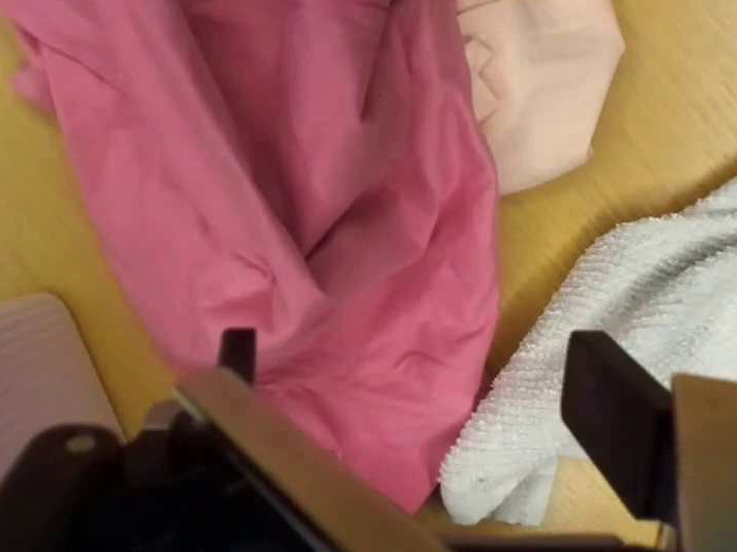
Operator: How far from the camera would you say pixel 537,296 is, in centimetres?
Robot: 38.2 centimetres
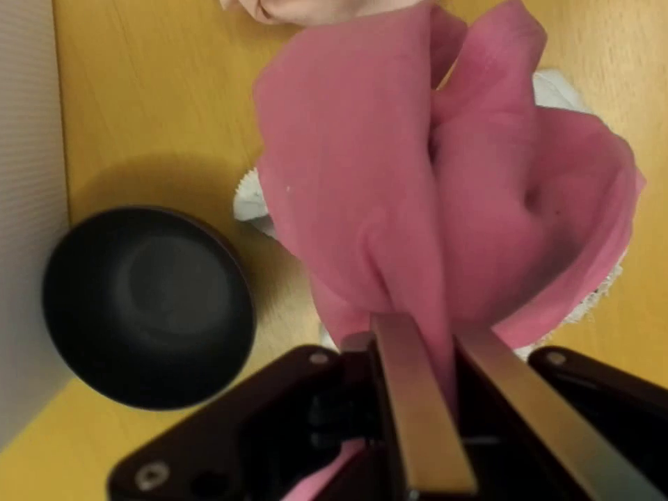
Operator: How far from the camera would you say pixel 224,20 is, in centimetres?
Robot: 38.8 centimetres
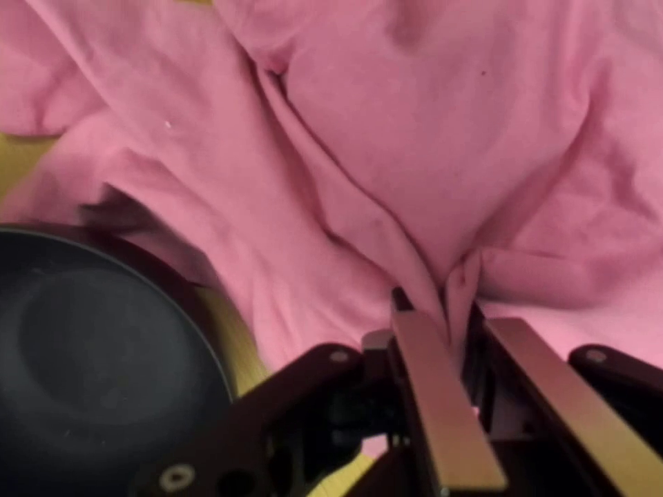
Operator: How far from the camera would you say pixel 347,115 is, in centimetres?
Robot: 16.8 centimetres
